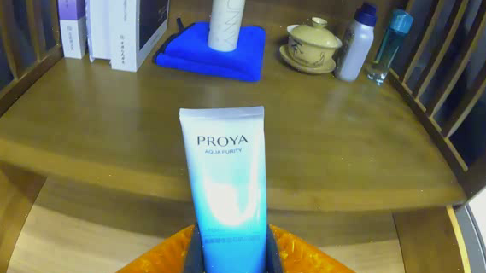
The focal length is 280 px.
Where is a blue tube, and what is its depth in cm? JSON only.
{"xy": [225, 195], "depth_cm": 12.0}
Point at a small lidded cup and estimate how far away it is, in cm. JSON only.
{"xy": [313, 43], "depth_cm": 35.6}
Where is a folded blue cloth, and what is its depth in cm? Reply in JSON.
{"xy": [213, 54], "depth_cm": 35.6}
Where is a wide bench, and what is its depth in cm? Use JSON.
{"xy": [106, 127], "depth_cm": 25.1}
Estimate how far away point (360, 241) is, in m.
0.294
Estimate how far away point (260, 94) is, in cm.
33.6
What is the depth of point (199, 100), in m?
0.309
